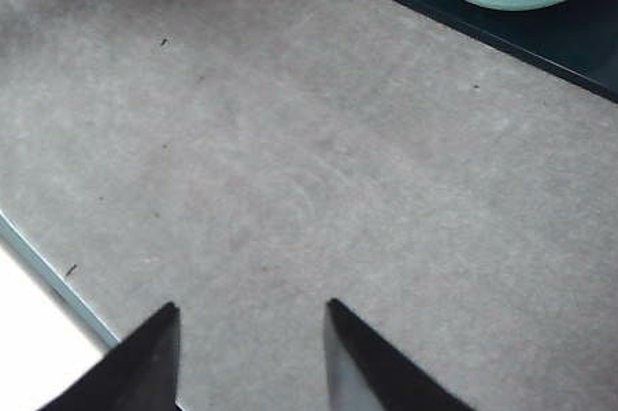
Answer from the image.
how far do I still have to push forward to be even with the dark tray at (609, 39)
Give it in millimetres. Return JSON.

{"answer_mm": 210}

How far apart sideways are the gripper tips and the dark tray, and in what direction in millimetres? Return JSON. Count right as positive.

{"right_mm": 179}

